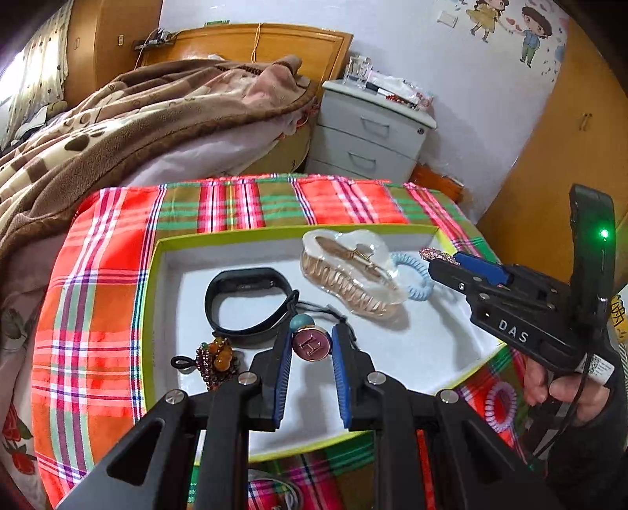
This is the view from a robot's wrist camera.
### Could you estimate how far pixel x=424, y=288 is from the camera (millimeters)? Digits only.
215

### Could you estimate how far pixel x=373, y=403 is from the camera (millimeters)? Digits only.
68

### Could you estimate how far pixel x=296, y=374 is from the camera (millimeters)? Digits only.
148

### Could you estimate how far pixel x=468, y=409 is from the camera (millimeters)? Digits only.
54

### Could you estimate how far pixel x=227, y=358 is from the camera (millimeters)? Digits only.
122

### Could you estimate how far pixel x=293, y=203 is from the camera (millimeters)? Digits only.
252

